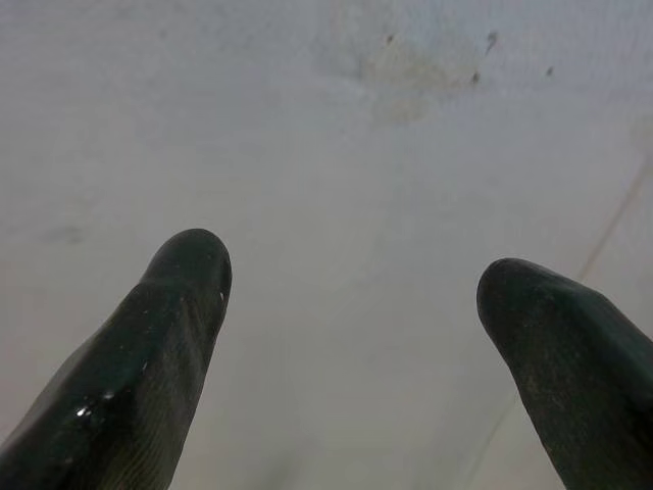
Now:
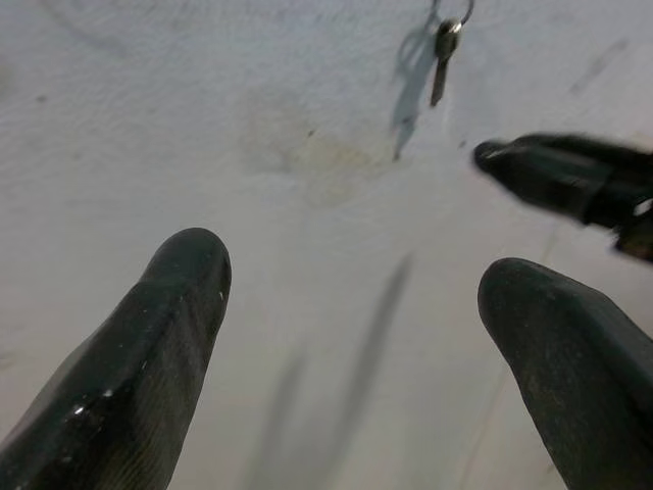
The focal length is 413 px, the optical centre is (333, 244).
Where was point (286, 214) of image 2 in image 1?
[352, 126]
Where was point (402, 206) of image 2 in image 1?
[473, 135]
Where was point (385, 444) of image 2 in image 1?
[416, 393]
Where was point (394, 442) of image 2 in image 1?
[425, 393]
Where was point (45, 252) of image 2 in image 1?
[121, 133]
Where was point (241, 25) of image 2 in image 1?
out of view
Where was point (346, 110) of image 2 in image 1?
[430, 17]
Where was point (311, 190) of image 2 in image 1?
[382, 103]
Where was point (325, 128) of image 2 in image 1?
[406, 34]
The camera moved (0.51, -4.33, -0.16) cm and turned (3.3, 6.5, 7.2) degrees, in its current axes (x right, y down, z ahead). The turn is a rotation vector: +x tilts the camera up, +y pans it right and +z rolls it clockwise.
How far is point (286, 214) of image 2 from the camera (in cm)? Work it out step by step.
In image 1: (352, 126)
Lens distortion: small
Without the rotation = (352, 126) rotated by (-3.3, -6.5, -7.2) degrees = (292, 152)
Disparity in y = 152 - 214 = -62 px
Pixels from centre = 152 - 244 = -92 px
Depth = (focal length * move down - pixels from centre * move ahead) / disparity = (413 * (-4.33) - (-92) * (-0.16)) / (-62) = (-1788.29 - 14.72) / (-62) = -1803.01 / (-62) = 29.1 cm
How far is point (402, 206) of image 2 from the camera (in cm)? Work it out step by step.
In image 1: (473, 135)
Lens distortion: small
Without the rotation = (473, 135) rotated by (-3.3, -6.5, -7.2) degrees = (409, 150)
Disparity in y = 150 - 206 = -56 px
Pixels from centre = 150 - 244 = -94 px
Depth = (focal length * move down - pixels from centre * move ahead) / disparity = (413 * (-4.33) - (-94) * (-0.16)) / (-56) = (-1788.29 - 15.04) / (-56) = -1803.33 / (-56) = 32.2 cm
